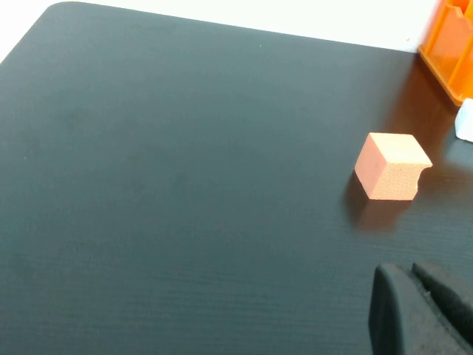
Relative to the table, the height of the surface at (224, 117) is 0.0 cm.
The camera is 21.5 cm above the table.
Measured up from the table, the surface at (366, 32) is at 1.6 cm.
